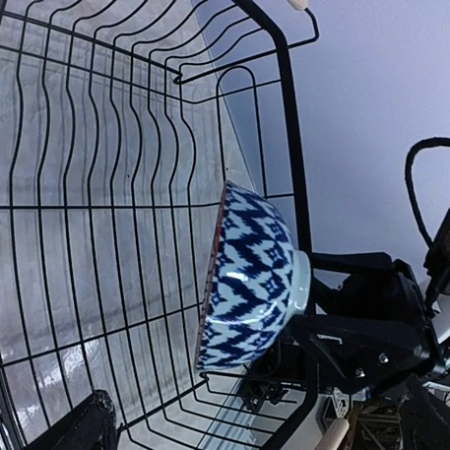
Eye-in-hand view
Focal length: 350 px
The rack seen at x=84, y=197 lies to the gripper's left.
The camera sees the bowl seen at x=251, y=281 at a depth of 6 inches.
The remaining forward travel before the fingers are even with the rack seen at x=84, y=197 is 9 inches.
